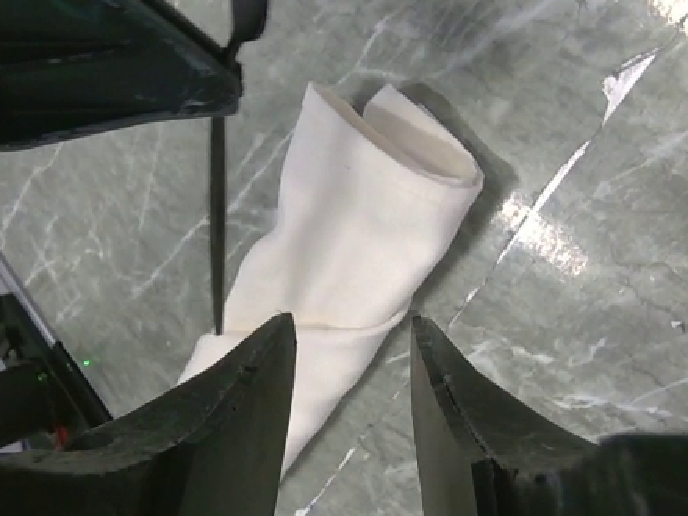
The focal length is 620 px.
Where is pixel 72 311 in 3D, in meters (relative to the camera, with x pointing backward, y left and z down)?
(-0.518, 0.225, 0.045)

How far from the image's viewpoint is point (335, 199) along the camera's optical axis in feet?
0.958

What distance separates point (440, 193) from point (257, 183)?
0.451ft

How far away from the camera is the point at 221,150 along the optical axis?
9.06 inches

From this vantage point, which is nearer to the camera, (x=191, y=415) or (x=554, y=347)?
(x=191, y=415)

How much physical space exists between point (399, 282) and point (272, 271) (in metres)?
0.081

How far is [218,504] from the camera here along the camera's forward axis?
0.083m

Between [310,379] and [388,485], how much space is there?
0.073 meters

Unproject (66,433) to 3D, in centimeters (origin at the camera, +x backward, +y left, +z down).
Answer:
(-53.5, 23.8, 15.1)

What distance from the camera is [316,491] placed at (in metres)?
0.365

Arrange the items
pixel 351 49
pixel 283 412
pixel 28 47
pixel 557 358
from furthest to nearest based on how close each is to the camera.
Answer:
pixel 351 49
pixel 557 358
pixel 28 47
pixel 283 412

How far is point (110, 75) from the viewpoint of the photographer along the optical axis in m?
0.182

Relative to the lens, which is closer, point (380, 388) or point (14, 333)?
point (380, 388)

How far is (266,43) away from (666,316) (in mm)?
234

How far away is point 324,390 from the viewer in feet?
1.041

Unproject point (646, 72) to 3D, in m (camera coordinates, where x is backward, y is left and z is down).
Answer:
(-0.213, -0.108, -0.066)

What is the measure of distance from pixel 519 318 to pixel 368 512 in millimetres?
153

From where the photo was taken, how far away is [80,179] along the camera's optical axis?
0.470m

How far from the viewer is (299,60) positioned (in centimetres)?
31.4

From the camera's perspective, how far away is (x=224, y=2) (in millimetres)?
340

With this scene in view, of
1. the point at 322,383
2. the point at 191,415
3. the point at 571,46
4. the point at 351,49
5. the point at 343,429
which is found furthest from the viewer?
the point at 343,429

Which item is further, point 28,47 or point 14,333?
point 14,333

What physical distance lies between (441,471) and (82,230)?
0.454m
